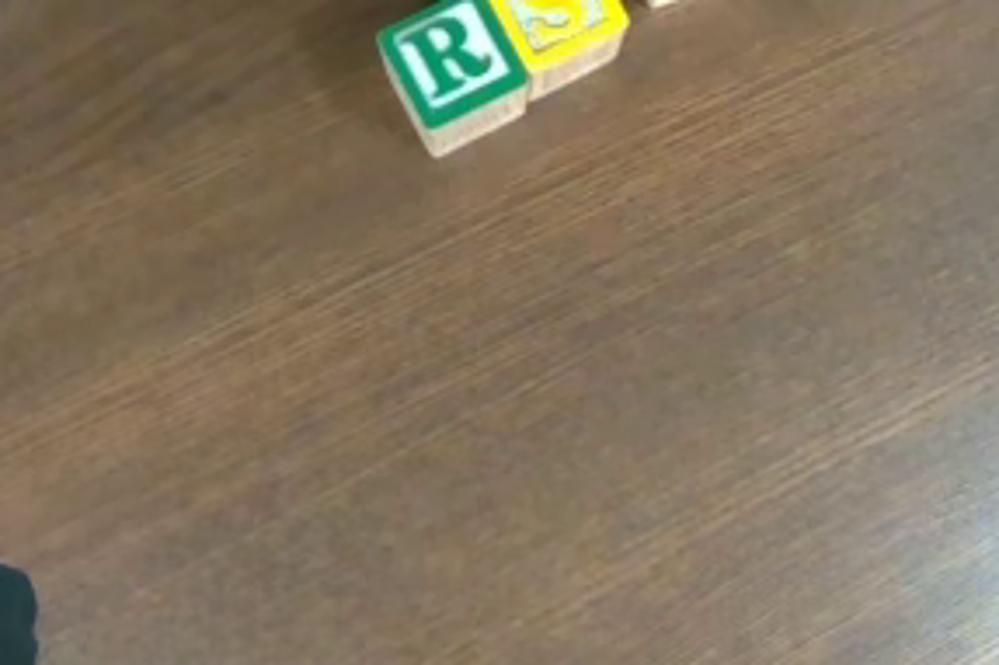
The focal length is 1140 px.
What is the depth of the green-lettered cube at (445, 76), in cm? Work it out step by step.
Real span ~ 3.1 cm
Endpoints: (400, 99), (509, 45)
Span in the image = sqrt((509 - 400)**2 + (99 - 45)**2) = 122 px
Depth = focal length * real span / span in the image = 1140 * 3.1 / 122 = 29.0 cm
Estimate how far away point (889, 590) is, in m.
0.309
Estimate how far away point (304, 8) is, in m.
0.323
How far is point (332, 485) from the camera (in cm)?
30.1
